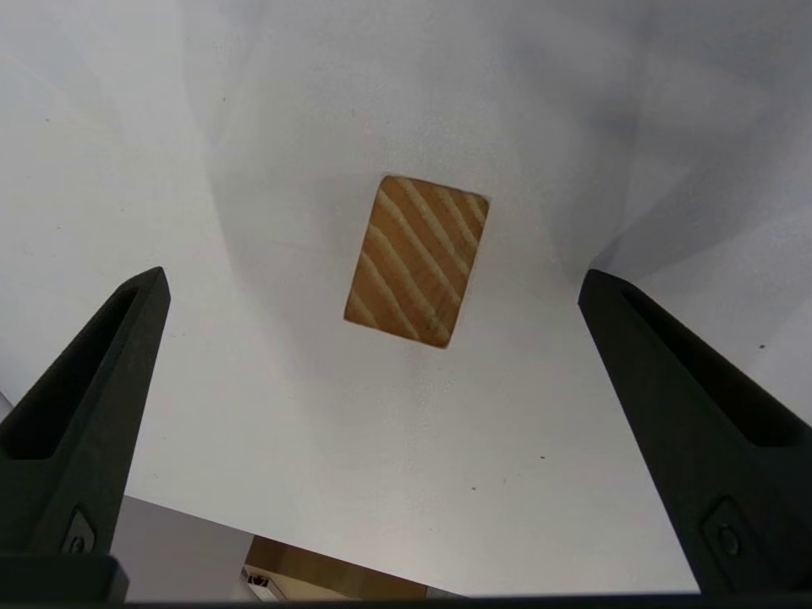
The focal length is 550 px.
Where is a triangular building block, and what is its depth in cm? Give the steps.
Position in the image: (417, 260)
Opposite edges: (395, 335), (437, 184)
Span in pixels = √((437 − 395)² + (335 − 184)²) = 157 px
True span ≈ 3.5 cm
Depth = focal length × true span / span in pixels = 550 × 3.5 / 157 = 12.3 cm
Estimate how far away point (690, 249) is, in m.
0.12
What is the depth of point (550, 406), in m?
0.17
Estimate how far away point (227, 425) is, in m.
0.25
